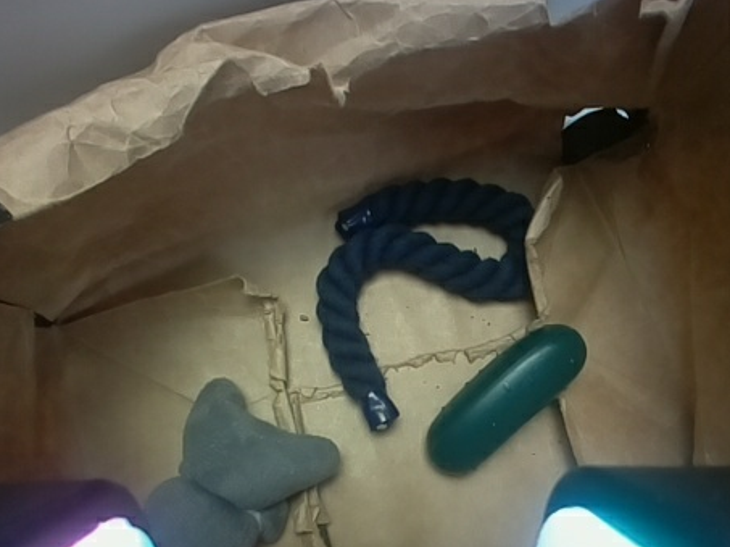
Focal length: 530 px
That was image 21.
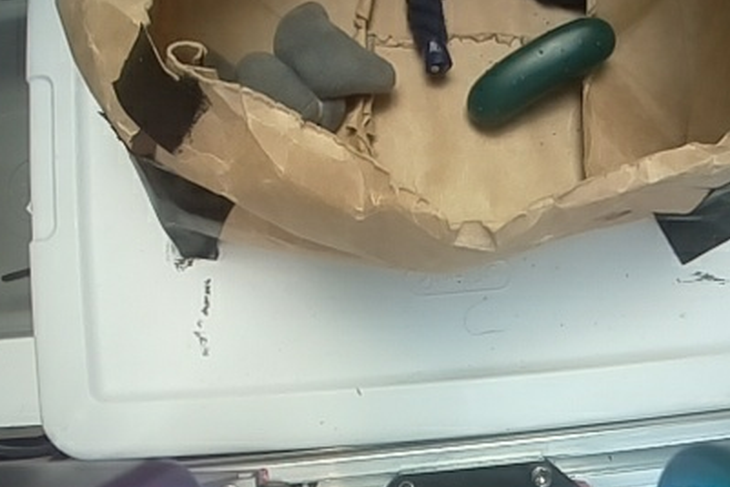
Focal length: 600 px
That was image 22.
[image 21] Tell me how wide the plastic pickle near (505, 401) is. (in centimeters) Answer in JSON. {"estimate_cm": 2.5}
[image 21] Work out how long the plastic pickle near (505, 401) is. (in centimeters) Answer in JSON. {"estimate_cm": 7.2}
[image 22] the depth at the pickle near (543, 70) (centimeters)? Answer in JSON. {"estimate_cm": 26.4}
